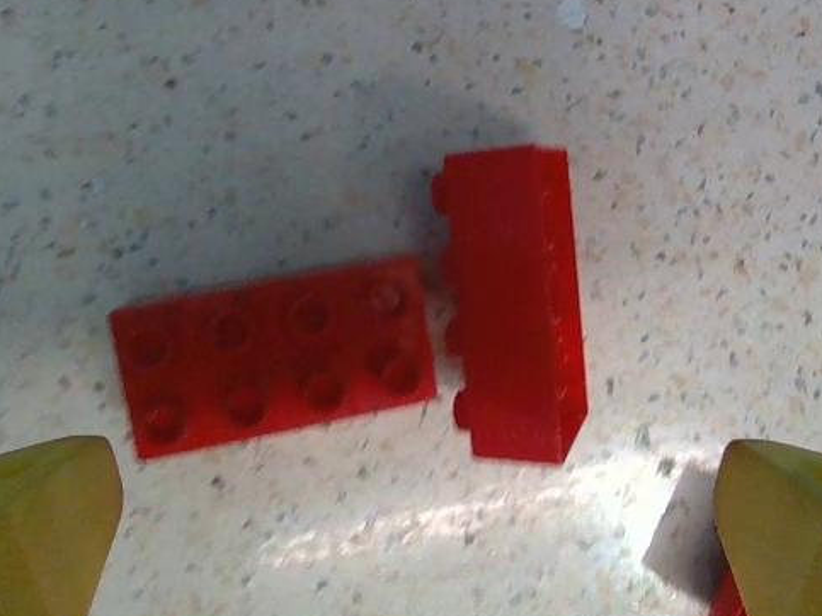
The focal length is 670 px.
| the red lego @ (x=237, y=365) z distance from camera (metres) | 0.14 |
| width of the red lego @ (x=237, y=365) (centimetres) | 3 |
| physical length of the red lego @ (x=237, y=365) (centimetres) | 6 |
